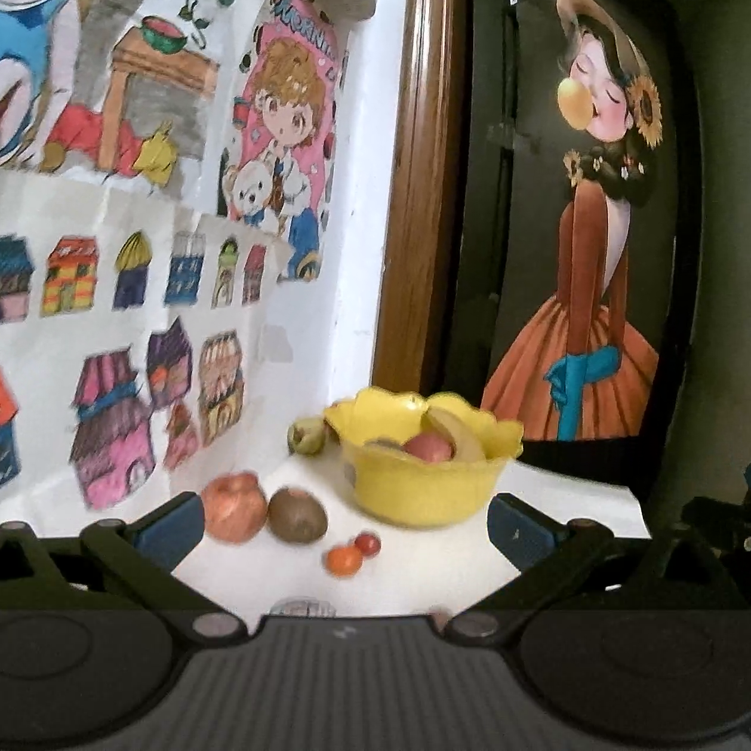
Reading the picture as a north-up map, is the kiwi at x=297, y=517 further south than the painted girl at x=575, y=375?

yes

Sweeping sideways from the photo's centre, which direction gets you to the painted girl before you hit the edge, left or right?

right

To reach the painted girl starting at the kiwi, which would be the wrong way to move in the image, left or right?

left

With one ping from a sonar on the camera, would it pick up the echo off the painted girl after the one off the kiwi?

yes

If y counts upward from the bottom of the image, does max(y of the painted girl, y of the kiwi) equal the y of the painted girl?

yes

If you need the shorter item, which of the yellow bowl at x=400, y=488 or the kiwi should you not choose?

the yellow bowl

